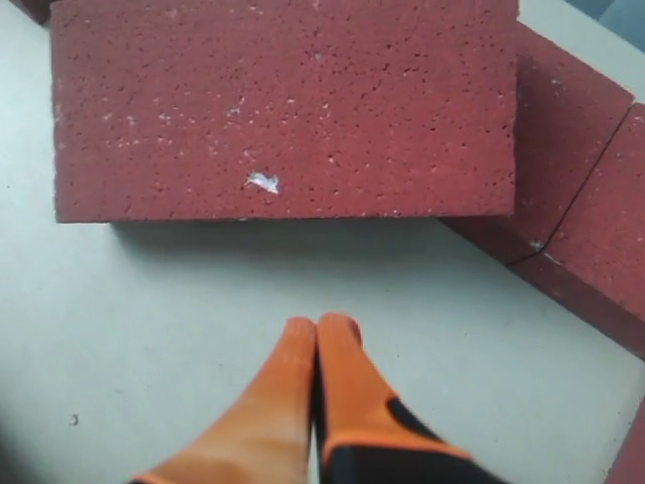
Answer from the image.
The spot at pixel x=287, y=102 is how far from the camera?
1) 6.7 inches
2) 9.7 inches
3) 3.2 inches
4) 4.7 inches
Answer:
2
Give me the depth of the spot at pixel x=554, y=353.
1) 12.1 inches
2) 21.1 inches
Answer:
1
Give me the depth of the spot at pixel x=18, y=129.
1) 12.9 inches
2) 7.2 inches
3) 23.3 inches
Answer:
1
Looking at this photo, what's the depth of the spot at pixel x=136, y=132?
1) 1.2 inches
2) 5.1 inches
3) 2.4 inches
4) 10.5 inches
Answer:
4
